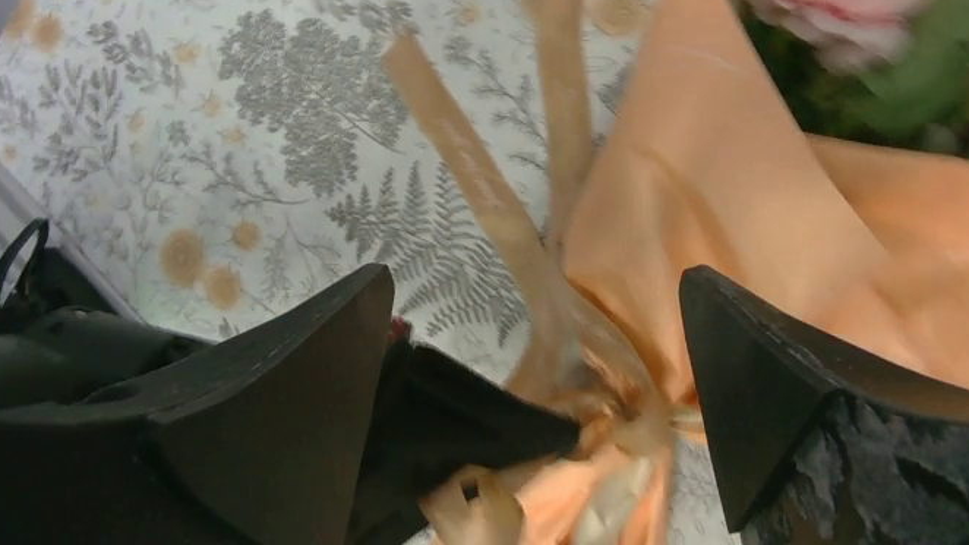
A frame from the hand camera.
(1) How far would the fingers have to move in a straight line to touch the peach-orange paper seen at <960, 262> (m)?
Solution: 0.179
